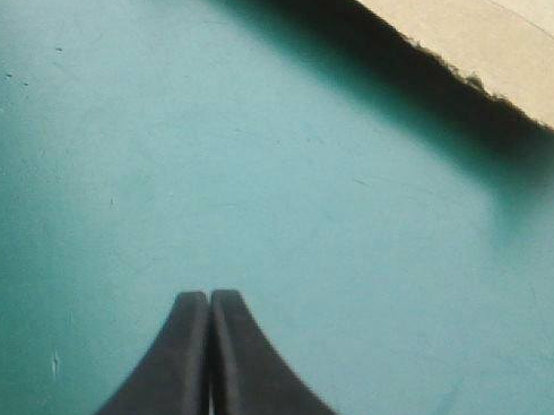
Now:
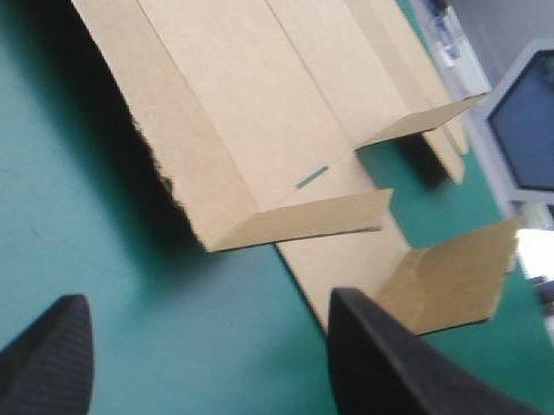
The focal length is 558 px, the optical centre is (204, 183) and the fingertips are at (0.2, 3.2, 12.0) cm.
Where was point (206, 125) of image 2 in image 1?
[488, 6]
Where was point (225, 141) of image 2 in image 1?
[520, 12]
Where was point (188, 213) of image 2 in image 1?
[512, 101]
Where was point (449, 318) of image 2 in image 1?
out of view
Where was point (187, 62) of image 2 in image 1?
out of view
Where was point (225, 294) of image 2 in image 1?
out of view
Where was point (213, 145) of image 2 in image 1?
[507, 22]
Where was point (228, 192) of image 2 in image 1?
[552, 62]
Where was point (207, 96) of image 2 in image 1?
out of view
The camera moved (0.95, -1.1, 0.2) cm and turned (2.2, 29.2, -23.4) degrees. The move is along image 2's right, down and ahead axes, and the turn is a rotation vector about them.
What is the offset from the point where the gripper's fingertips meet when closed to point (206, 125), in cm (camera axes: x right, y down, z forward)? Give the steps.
Match in image 1: (488, 6)
Lens distortion: small
Corrected for the turn = (488, 6) rotated by (-2.2, -29.2, 23.4) degrees = (223, 107)
Parallax in y = 107 - 125 = -18 px
Pixels from centre = 107 - 183 = -76 px
Depth = (focal length × move down - pixels from centre × move ahead) / parallax = (558 × (-1.1) - (-76) × 0.2) / (-18) = (-613.8 - (-15.2)) / (-18) = -598.6 / (-18) = 33.3 cm
Right of the camera = (x - centre x) × depth / focal length = (206 - 204) × 33.3 / 558 = 0.1 cm
Down from the camera = (y - centre y) × depth / focal length = (125 - 183) × 33.3 / 558 = -3.5 cm
Offset = (right, down, depth) - fingertips = (0.1, -3.5, 33.3) - (0.2, 3.2, 12.0) = (-0.1, -6.7, 21.3) cm
Between the fingers? no
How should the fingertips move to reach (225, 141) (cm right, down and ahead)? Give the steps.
Match in image 1: (520, 12)
Lens distortion: small, but the parallax is too slight for a reliable depth
Depth ≈ 35.2 cm
Right of the camera = (x - centre x) × depth / focal length = (225 - 204) × 35.2 / 558 = 1.3 cm
Down from the camera = (y - centre y) × depth / focal length = (141 - 183) × 35.2 / 558 = -2.6 cm
Offset = (right, down, depth) - fingertips = (1.3, -2.6, 35.2) - (0.2, 3.2, 12.0) = (1.1, -5.8, 23.2) cm
Between the fingers? no
